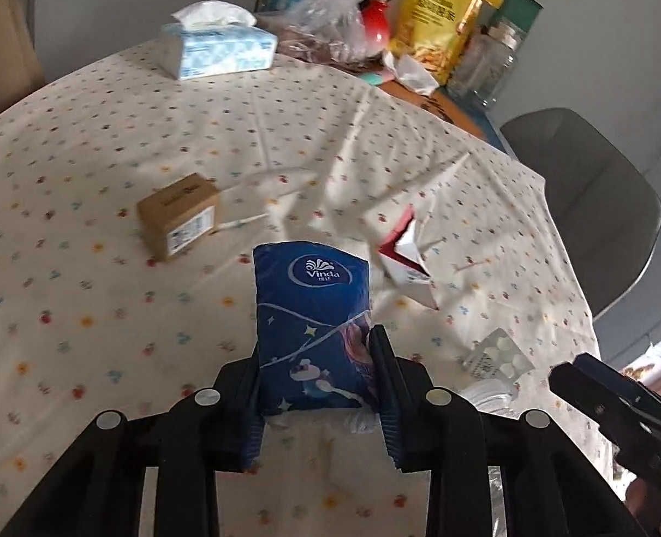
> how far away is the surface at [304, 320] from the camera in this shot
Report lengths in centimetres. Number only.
9.9
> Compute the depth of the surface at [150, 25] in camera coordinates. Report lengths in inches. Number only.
31.3
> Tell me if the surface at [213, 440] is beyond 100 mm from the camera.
No.
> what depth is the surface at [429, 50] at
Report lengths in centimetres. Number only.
59.8
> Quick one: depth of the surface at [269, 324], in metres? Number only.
0.099
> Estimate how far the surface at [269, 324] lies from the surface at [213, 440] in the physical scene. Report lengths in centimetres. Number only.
4.1
